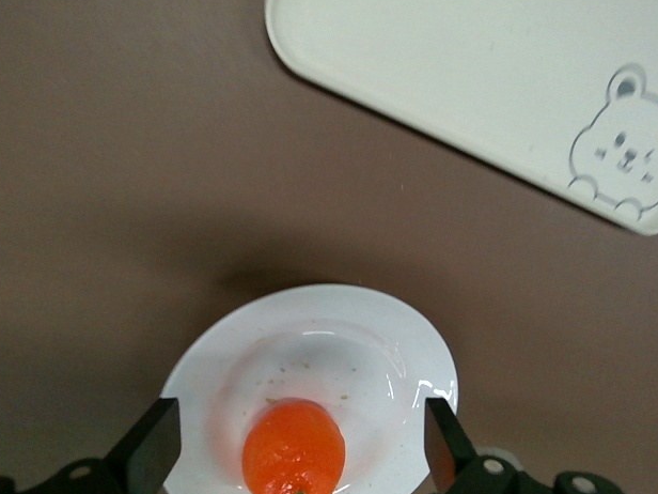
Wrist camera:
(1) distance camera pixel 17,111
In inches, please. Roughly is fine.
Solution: Approx. 9 inches
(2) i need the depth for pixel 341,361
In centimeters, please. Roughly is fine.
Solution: Approx. 32 centimeters
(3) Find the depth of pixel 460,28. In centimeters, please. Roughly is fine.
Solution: Approx. 27 centimeters
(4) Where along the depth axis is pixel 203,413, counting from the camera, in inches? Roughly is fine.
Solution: Approx. 12 inches
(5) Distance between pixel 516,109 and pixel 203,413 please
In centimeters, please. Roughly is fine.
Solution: Approx. 32 centimeters
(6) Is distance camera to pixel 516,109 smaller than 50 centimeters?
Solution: Yep
